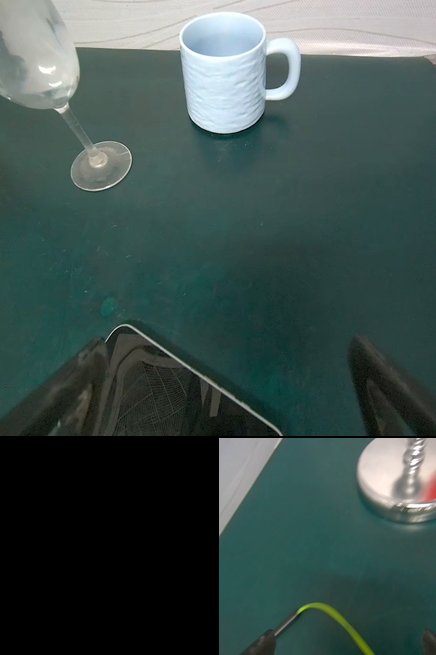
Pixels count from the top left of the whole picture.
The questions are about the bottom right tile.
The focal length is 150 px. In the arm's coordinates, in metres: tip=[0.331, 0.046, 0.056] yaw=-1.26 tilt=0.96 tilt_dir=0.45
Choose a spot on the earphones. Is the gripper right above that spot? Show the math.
Earphones: at (321, 604)
Going straight down, the gripper lands at: (358, 638)
Gap right in the picture: about -0.038 m
Gap up in the picture: about 0.030 m
Picture right, in the arm's axes = (cos(yaw), sin(yaw)) = (cos(-1.26), sin(-1.26)) = (0.306, -0.952)
Picture up, in the arm's axes = (-sin(yaw), cos(yaw)) = (0.952, 0.306)
Move = gap right * picture right + gap up * picture up = -0.038 * (0.306, -0.952) + 0.030 * (0.952, 0.306) = (0.017, 0.045) m
Target = tip + move = (0.331, 0.046) + (0.017, 0.045) = (0.348, 0.091) m
Length of the move = sqrt(0.017^2 + 0.045^2) = 0.048 m
Lined up (within 0.02 m)? 0.048 >= 0.02, so no
